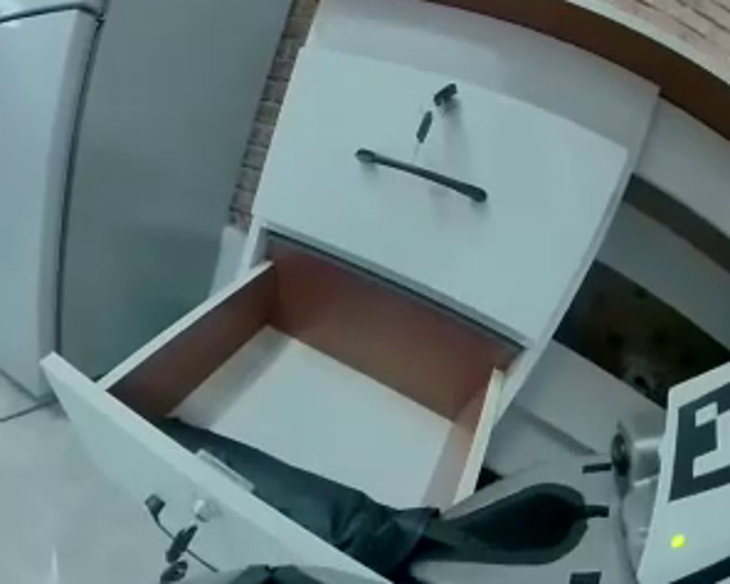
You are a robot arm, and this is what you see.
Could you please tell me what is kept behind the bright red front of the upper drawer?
The upper drawer's front is white, not red.
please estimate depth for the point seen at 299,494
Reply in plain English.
Along the camera's viewing axis, the point seen at 299,494 is 21.1 centimetres out.
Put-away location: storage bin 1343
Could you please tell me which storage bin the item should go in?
Storage bin 1343
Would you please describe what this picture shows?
A white drawer unit stands beside a tall grey surface, with its lower drawer pulled open and a long dark item lying partly inside it.
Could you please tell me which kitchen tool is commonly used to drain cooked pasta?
A colander
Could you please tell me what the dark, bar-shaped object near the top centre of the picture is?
It is a handle on the front of a closed drawer.
